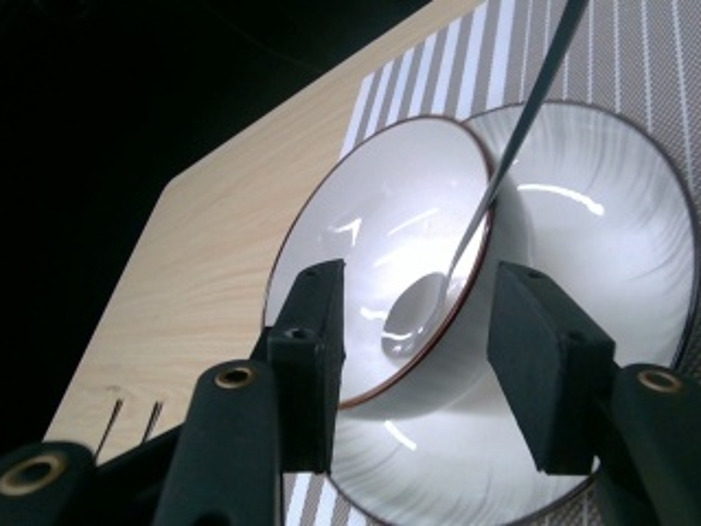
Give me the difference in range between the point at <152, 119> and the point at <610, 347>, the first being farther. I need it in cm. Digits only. 129.3
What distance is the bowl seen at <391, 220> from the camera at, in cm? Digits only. 21.7
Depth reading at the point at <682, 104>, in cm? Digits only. 18.8
